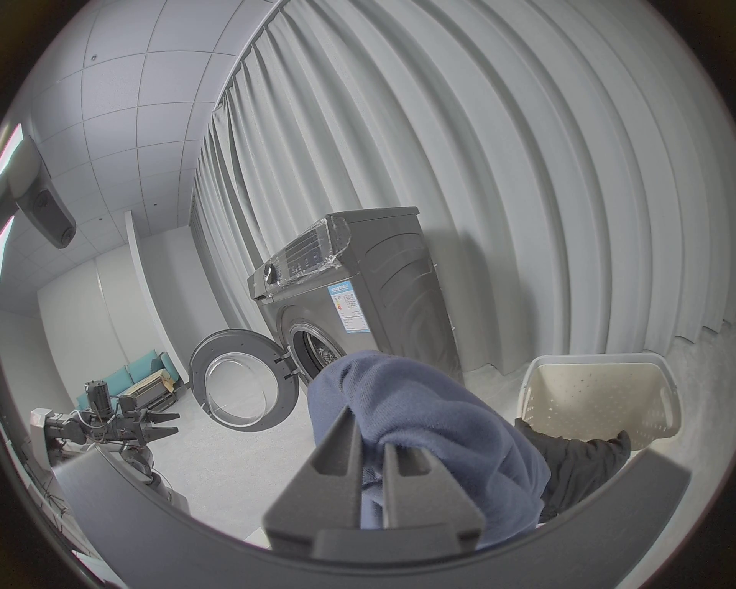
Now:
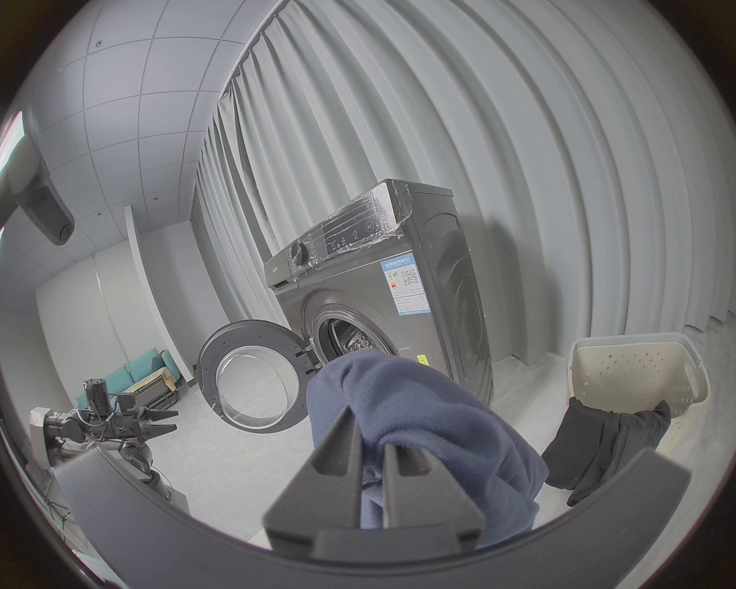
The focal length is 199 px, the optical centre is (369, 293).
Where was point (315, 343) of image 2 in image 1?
[292, 351]
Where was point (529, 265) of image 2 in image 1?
[502, 278]
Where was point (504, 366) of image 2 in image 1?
[480, 375]
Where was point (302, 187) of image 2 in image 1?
[290, 200]
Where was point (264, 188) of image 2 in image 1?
[256, 199]
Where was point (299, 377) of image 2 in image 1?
[278, 381]
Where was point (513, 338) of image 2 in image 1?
[489, 349]
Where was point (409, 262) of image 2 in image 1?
[348, 288]
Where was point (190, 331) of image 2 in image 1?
[189, 334]
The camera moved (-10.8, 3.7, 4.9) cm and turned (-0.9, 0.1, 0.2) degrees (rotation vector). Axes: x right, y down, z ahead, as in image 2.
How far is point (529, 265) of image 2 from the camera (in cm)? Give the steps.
In image 1: (502, 278)
Lens distortion: too large to triangulate
Depth ~ 64.5 cm
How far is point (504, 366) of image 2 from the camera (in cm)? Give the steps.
In image 1: (480, 375)
Lens distortion: too large to triangulate
Depth ~ 85.2 cm
